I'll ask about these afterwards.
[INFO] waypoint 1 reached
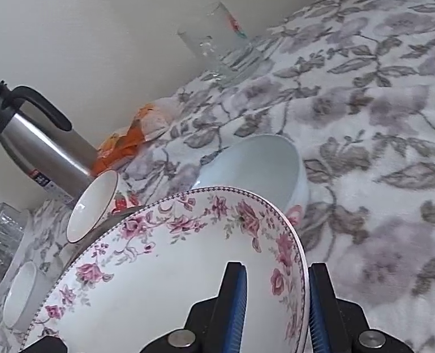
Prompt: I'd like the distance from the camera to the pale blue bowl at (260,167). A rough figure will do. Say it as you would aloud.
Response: thirty-one centimetres

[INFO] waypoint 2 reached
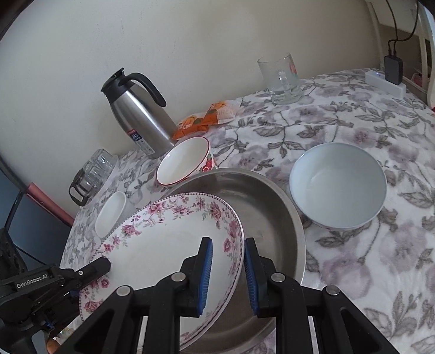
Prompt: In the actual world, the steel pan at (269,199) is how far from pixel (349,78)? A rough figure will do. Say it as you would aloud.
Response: forty-six centimetres

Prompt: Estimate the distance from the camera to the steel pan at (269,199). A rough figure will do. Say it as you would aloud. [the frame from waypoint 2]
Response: nineteen centimetres

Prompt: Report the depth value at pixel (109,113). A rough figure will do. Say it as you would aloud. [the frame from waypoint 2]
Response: sixty centimetres

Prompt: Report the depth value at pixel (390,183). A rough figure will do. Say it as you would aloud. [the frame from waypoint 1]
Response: twenty-four centimetres

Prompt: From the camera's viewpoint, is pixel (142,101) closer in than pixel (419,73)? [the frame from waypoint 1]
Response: no

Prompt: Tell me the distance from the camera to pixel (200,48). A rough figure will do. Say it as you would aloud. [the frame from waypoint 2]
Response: forty-four centimetres

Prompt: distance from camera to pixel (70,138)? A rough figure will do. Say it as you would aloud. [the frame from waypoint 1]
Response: sixty-two centimetres

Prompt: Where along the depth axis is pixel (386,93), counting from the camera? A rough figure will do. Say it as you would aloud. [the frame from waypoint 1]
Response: twenty-nine centimetres

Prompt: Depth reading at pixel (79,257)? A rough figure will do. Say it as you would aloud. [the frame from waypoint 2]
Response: forty-two centimetres

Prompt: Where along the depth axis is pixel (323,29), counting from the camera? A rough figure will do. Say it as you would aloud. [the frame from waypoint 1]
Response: forty-six centimetres

